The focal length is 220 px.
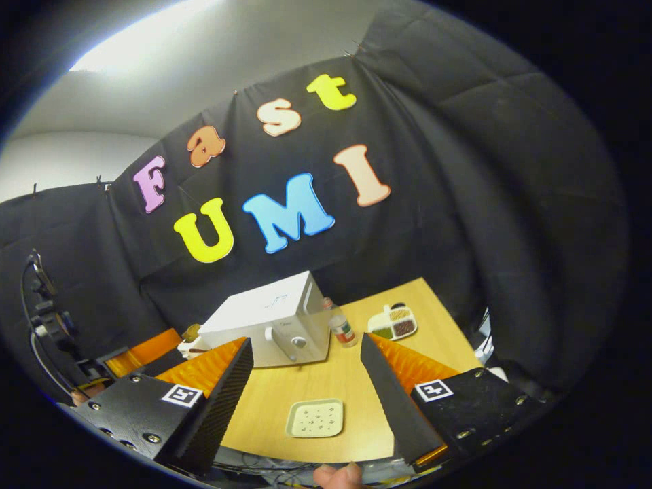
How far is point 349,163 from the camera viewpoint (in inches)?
34.96

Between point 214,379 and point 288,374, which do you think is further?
point 288,374

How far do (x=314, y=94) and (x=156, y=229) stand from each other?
1.209 m

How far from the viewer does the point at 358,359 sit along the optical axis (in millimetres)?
567

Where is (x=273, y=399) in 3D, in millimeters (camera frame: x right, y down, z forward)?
(-143, 528, 487)

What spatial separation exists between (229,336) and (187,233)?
2.273 ft

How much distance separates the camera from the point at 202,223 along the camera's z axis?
3.182ft

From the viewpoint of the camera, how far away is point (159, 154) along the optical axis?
3.066 feet

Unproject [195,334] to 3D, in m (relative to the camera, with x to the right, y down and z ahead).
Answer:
(-0.574, 0.461, 0.776)

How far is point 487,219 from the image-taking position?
0.626m

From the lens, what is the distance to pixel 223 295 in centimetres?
101.9

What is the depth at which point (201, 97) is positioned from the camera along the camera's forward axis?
1687 millimetres

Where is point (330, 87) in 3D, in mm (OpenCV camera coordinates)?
(50, -892, 829)

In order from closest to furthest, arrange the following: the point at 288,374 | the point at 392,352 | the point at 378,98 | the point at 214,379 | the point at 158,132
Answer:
the point at 214,379 < the point at 392,352 < the point at 288,374 < the point at 378,98 < the point at 158,132

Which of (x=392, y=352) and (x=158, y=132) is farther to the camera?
(x=158, y=132)

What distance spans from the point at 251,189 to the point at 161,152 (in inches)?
28.72

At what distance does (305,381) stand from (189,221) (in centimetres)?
98.9

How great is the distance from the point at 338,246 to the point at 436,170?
58.2cm

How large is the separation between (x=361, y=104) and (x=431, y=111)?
1.132ft

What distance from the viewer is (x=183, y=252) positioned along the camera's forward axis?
99.4 cm

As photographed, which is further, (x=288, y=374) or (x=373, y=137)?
(x=373, y=137)

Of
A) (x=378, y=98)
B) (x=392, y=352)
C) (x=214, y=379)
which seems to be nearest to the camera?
(x=214, y=379)

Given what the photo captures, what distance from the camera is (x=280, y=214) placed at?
94.9cm
